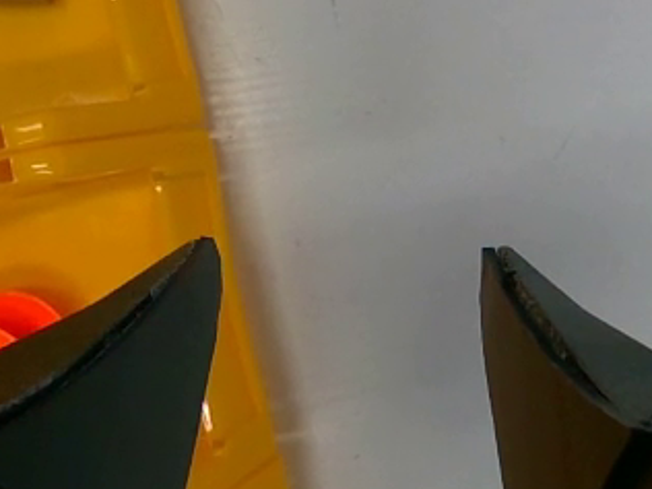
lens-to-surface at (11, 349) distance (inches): 3.8
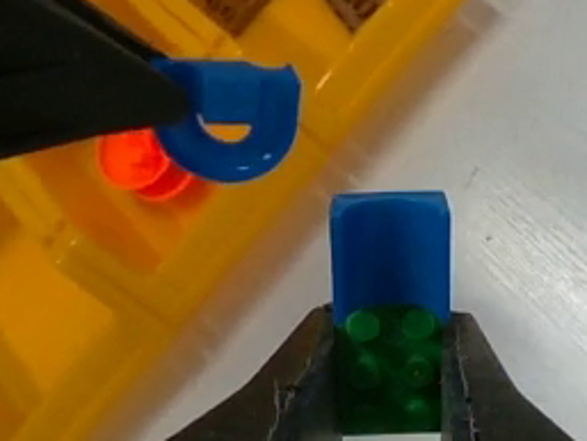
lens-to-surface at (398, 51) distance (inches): 18.0
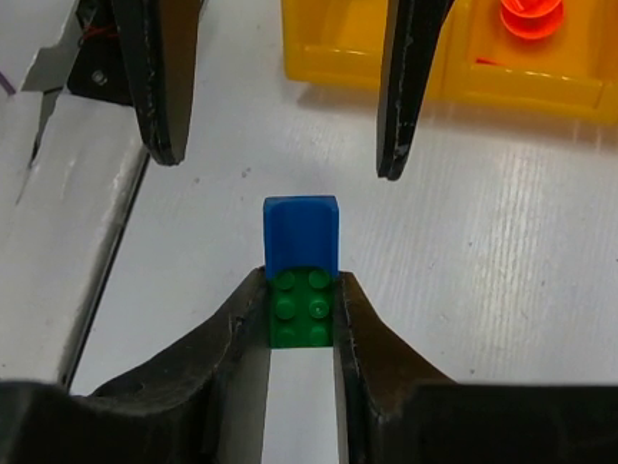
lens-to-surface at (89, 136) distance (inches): 18.6
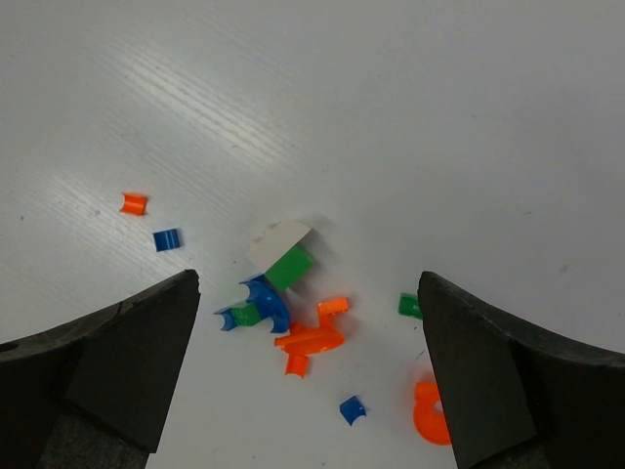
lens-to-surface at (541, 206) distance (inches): 11.8
